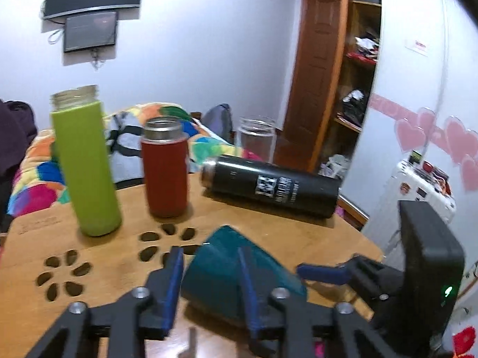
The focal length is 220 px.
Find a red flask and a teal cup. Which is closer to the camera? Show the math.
Red flask: pixel (163, 141), depth ≈ 23.3 cm
Teal cup: pixel (210, 283), depth ≈ 13.8 cm
Comparison: 13.8 < 23.3
Closer: teal cup
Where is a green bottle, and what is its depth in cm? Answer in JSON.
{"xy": [76, 116], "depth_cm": 17.0}
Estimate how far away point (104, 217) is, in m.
0.24
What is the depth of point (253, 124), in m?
0.33
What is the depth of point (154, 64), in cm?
145.4
